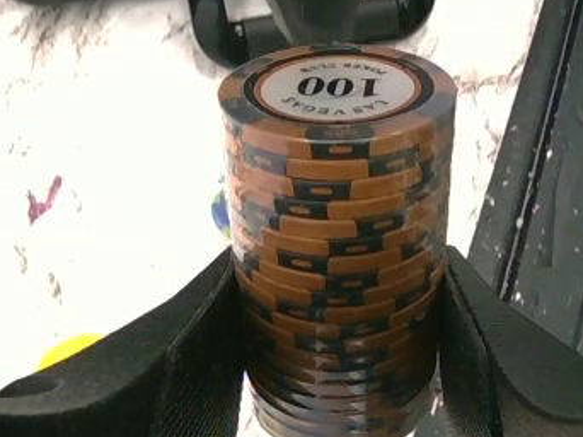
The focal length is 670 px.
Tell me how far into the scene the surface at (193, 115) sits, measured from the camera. approx. 0.359 meters
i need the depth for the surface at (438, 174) approx. 0.107 meters
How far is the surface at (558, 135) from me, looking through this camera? approx. 0.379 meters
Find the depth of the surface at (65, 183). approx. 0.343 meters
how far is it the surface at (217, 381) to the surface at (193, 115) approx. 0.262 meters
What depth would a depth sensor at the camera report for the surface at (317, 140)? approx. 0.096 meters
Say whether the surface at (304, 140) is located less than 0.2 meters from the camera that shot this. yes
